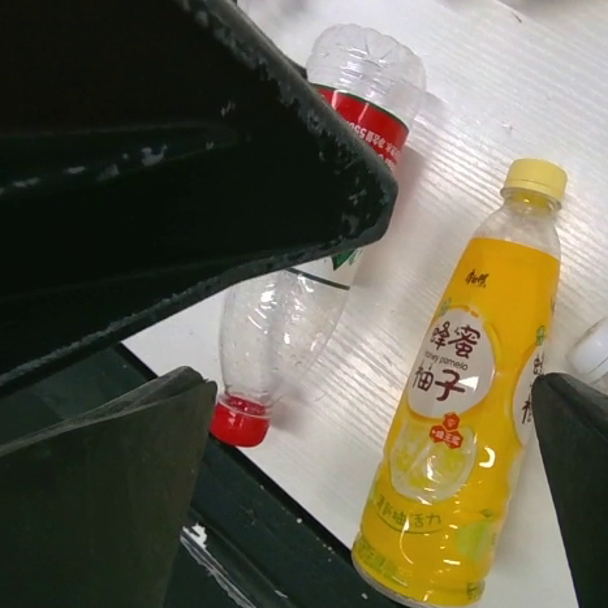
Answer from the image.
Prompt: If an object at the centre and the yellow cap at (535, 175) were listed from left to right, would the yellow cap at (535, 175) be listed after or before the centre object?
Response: after

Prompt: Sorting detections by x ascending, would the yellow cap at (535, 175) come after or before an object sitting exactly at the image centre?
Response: after

